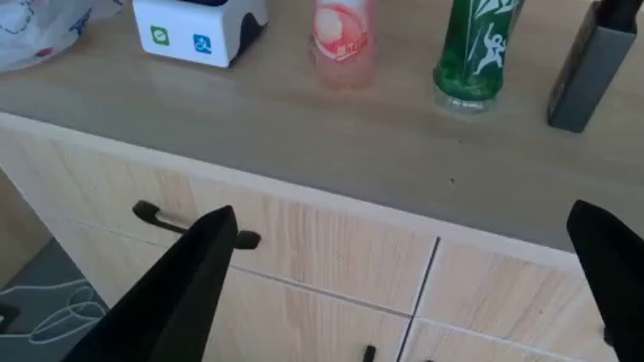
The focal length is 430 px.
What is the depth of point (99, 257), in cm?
48.8
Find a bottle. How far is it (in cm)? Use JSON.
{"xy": [344, 38], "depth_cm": 37.9}
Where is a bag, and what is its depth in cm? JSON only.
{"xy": [12, 32], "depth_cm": 37.4}
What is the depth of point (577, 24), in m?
0.550
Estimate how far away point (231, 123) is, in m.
0.382
